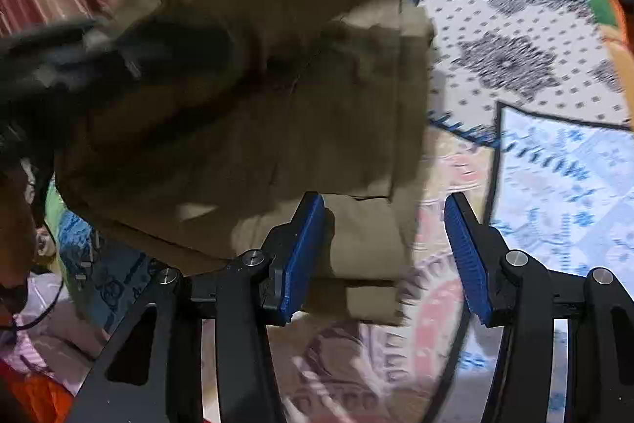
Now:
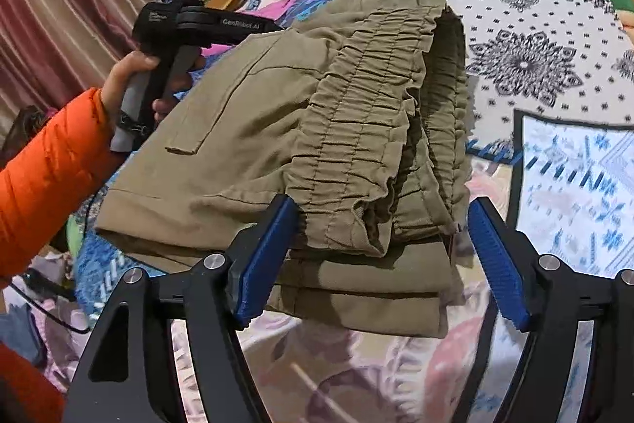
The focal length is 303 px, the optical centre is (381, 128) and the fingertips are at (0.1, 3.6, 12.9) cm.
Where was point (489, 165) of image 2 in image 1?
[472, 145]
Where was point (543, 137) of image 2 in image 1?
[521, 126]
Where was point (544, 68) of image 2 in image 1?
[525, 68]
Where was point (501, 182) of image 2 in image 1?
[481, 161]
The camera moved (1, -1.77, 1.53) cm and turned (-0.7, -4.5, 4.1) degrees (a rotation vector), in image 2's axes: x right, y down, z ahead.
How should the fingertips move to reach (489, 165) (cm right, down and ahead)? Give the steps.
In image 1: (472, 145)
Lens distortion: small
Corrected for the turn = (472, 145) rotated by (0.7, 4.5, -4.1) degrees = (499, 134)
Disparity in y = 134 - 165 = -31 px
Pixels from centre = 134 - 128 = 6 px
Depth = (focal length · move down - pixels from centre · move ahead) / disparity = (303 · (-1.77) - 6 · 1.53) / (-31) = (-536.31 - 9.18) / (-31) = -545.49 / (-31) = 17.6 cm
Right of the camera ≈ 6.6 cm
Down from the camera ≈ 2.3 cm
Offset = (right, down, depth) - fingertips = (6.6, 2.3, 17.6) - (0.1, 3.6, 12.9) = (6.5, -1.3, 4.7) cm
Between the fingers? no
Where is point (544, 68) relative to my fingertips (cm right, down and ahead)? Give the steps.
In image 1: (525, 68)
Lens distortion: large, but it has little effect on this depth
Corrected for the turn = (525, 68) rotated by (0.7, 4.5, -4.1) degrees = (551, 50)
Disparity in y = 50 - 68 = -18 px
Pixels from centre = 50 - 128 = -78 px
Depth = (focal length · move down - pixels from centre · move ahead) / disparity = (303 · (-1.77) - (-78) · 1.53) / (-18) = (-536.31 - (-119.34)) / (-18) = -416.97 / (-18) = 23.2 cm
Right of the camera ≈ 14.1 cm
Down from the camera ≈ -5.2 cm
Offset = (right, down, depth) - fingertips = (14.1, -5.2, 23.2) - (0.1, 3.6, 12.9) = (14.0, -8.8, 10.3) cm
Between the fingers? no
